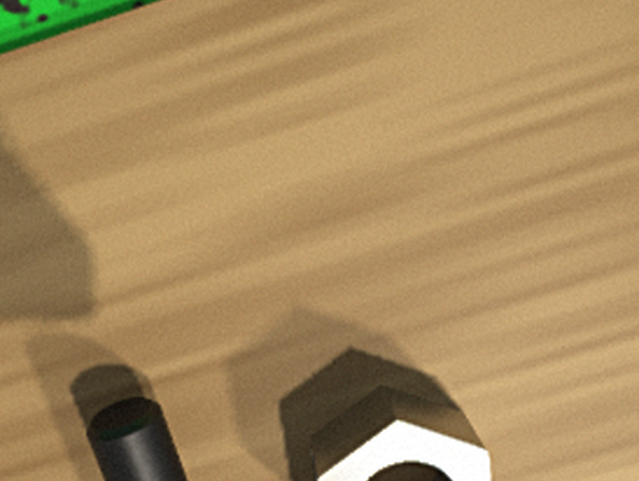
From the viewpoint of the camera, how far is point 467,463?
0.453ft

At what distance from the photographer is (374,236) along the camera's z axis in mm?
141

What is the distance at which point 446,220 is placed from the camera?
14.2 cm

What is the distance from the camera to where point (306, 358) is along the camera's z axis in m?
0.145
